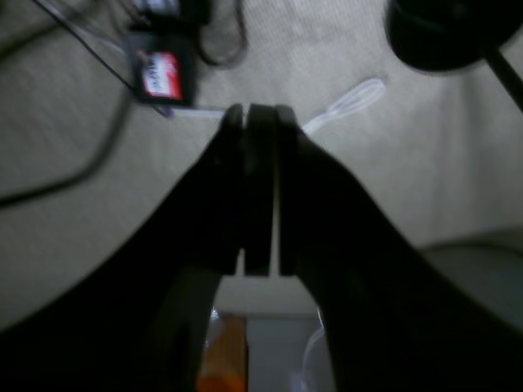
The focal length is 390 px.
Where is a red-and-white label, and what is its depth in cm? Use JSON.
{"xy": [160, 61], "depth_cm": 55.7}
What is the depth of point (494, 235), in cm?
107.1
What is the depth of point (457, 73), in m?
0.678
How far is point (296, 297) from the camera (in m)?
1.376
